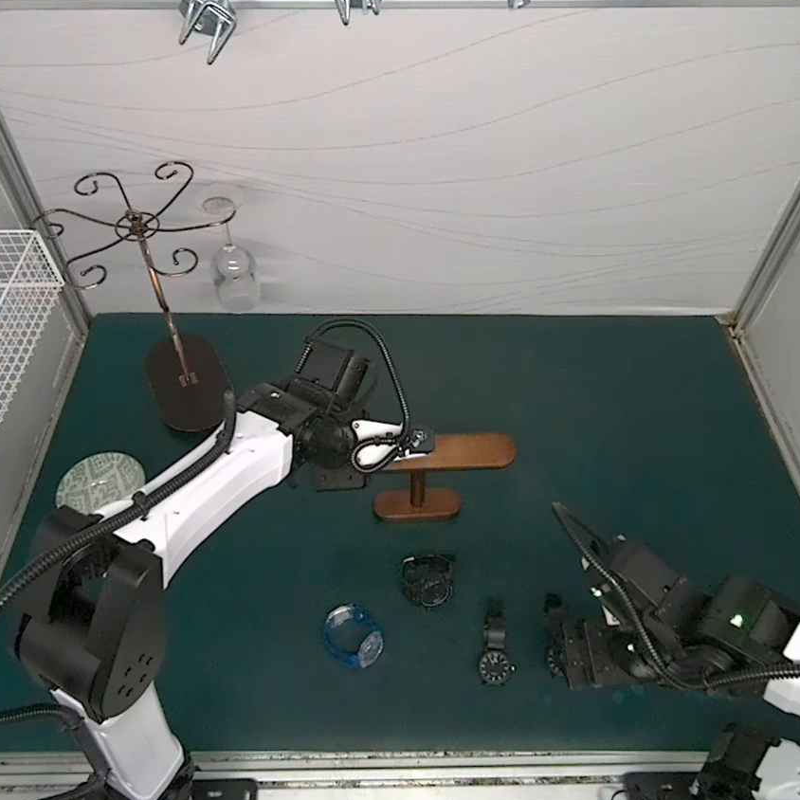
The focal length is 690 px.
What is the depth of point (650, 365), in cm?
119.5
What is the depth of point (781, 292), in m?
1.187
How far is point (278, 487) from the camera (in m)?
0.621
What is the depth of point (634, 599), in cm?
60.2
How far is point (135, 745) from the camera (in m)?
0.573
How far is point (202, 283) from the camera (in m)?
0.997
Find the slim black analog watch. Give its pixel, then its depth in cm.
(495, 667), 84.2 cm
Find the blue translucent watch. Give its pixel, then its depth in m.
(349, 631), 0.880 m
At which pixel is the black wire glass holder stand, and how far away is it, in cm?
(189, 376), 113.4 cm
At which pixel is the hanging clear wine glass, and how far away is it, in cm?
(234, 269), 99.6 cm
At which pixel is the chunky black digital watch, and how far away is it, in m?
(427, 578), 0.877 m
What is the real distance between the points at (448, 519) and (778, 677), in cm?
53.6
